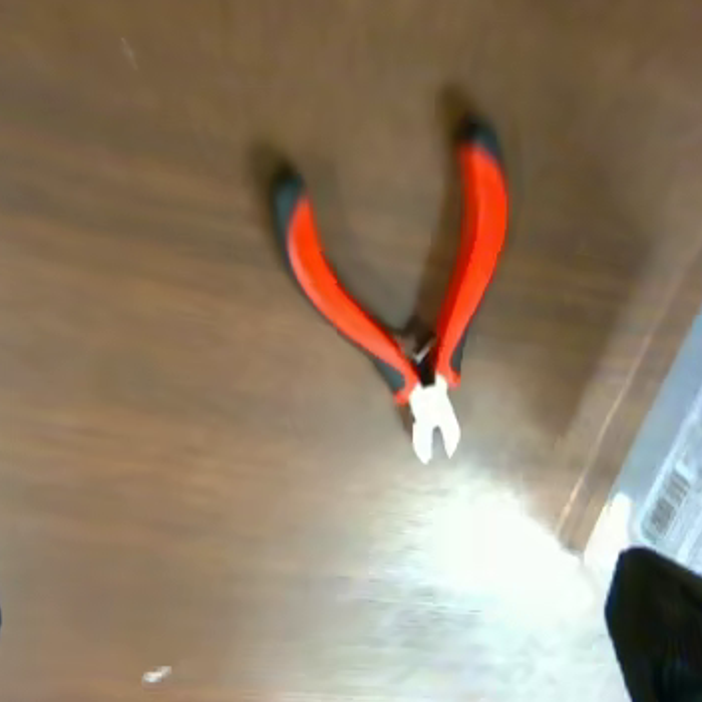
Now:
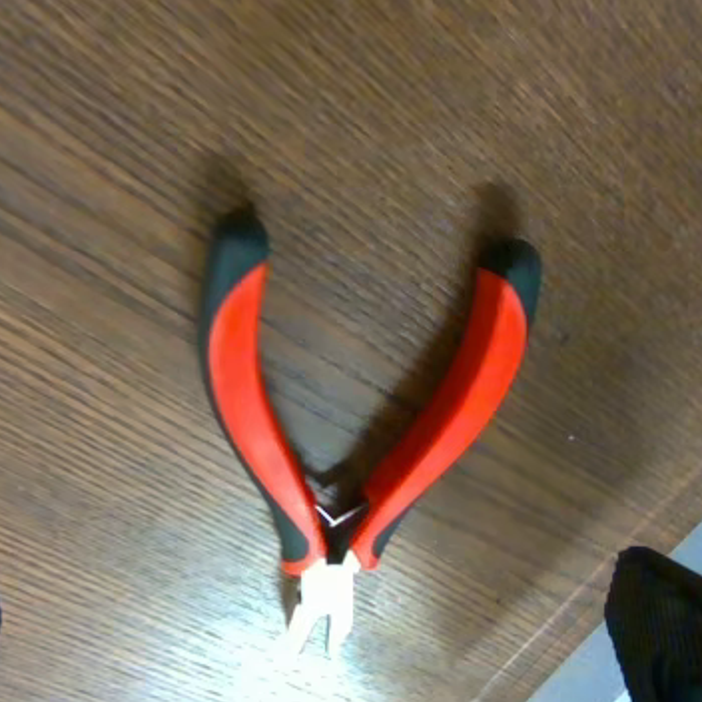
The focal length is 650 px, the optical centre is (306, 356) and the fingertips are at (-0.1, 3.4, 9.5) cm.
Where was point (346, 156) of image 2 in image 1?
[337, 107]
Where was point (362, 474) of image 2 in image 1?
[429, 320]
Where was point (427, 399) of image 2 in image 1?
[454, 255]
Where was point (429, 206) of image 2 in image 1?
[406, 117]
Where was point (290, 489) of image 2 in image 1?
[381, 346]
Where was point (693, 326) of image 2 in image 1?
[647, 129]
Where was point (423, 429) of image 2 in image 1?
[458, 275]
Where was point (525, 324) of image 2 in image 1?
[501, 178]
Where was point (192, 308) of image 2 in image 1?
[274, 247]
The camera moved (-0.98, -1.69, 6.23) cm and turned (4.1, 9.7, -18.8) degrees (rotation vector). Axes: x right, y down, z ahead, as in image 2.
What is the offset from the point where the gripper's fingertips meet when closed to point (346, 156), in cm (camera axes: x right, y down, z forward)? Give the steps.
Match in image 1: (337, 107)
Lens distortion: small
Corrected for the turn = (337, 107) rotated by (-4.1, -9.7, 18.8) degrees = (298, 164)
Shift in x = 298 - 346 = -48 px
Pixels from centre = 298 - 306 = -8 px
Depth = (focal length * move right - pixels from centre * move ahead) / shift = (650 * (-0.98) - (-8) * 6.23) / (-48) = (-637 - (-49.84)) / (-48) = -587.16 / (-48) = 12.2 cm
Right of the camera = (x - centre x) * depth / focal length = (346 - 306) * 12.2 / 650 = 0.8 cm
Down from the camera = (y - centre y) * depth / focal length = (156 - 356) * 12.2 / 650 = -3.8 cm
From the fingertips = (right, down, depth) - fingertips = (0.8, -3.8, 12.2) - (-0.1, 3.4, 9.5) = (0.9, -7.2, 2.7) cm
Between the fingers? no
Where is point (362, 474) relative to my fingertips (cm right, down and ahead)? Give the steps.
Match in image 1: (429, 320)
Lens distortion: small
Corrected for the turn = (429, 320) rotated by (-4.1, -9.7, 18.8) degrees = (317, 389)
Shift in y = 389 - 474 = -85 px
Pixels from centre = 389 - 356 = 33 px
Depth = (focal length * move down - pixels from centre * move ahead) / shift = (650 * (-1.69) - 33 * 6.23) / (-85) = (-1098.5 - 205.59) / (-85) = -1304.09 / (-85) = 15.3 cm
Right of the camera = (x - centre x) * depth / focal length = (362 - 306) * 15.3 / 650 = 1.3 cm
Down from the camera = (y - centre y) * depth / focal length = (474 - 356) * 15.3 / 650 = 2.8 cm
From the fingertips = (right, down, depth) - fingertips = (1.3, 2.8, 15.3) - (-0.1, 3.4, 9.5) = (1.4, -0.6, 5.8) cm
Between the fingers? no
